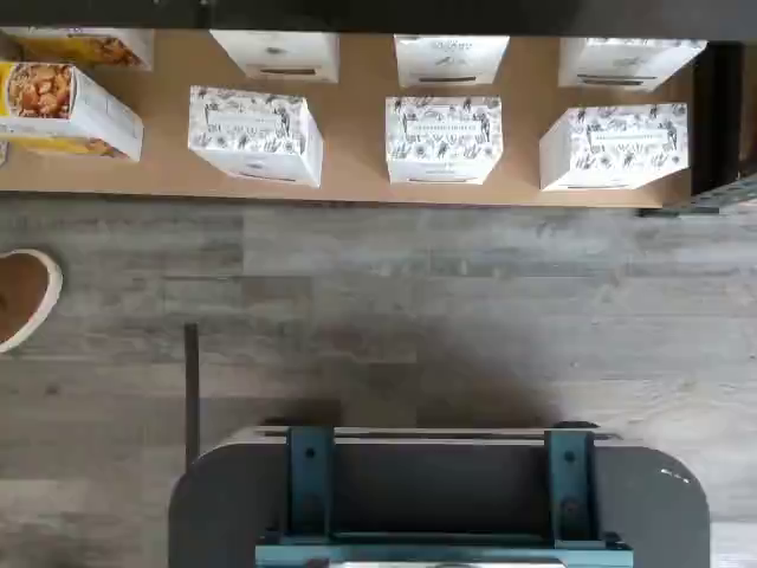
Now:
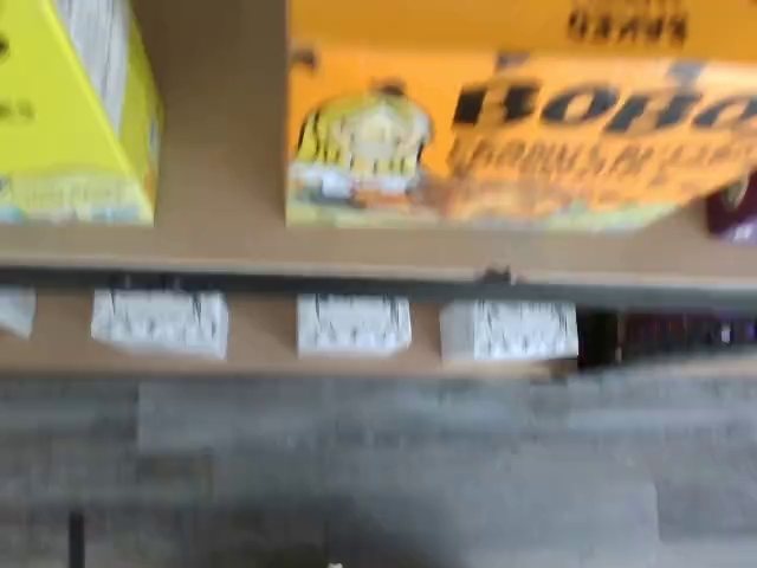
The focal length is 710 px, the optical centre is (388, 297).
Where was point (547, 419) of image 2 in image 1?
[653, 253]
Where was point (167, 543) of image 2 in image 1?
[272, 357]
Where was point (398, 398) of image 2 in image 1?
[494, 229]
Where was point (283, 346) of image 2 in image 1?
[377, 174]
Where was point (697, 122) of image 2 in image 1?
out of view
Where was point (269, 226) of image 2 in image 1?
out of view
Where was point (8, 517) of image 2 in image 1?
[132, 328]
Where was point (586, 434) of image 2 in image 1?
[696, 270]
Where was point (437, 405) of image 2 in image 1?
[535, 237]
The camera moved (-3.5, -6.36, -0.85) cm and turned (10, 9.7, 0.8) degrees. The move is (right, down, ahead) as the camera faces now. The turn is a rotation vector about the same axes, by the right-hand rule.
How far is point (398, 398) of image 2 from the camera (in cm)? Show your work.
Same point in image 1: (494, 229)
Lens distortion: small
With the camera's turn undone = (494, 229) rotated by (-10, -9.7, -0.8) degrees = (373, 353)
Shift in y = 353 - 398 = -45 px
Pixels from centre = 353 - 297 = 56 px
Depth = (focal length * move down - pixels from centre * move ahead) / shift = (710 * (-6.36) - 56 * (-0.85)) / (-45) = (-4515.6 - (-47.6)) / (-45) = -4468 / (-45) = 99.3 cm
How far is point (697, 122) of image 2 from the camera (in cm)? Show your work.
Same point in image 1: out of view, so can't triangulate
Estimated depth ~ 19.5 cm
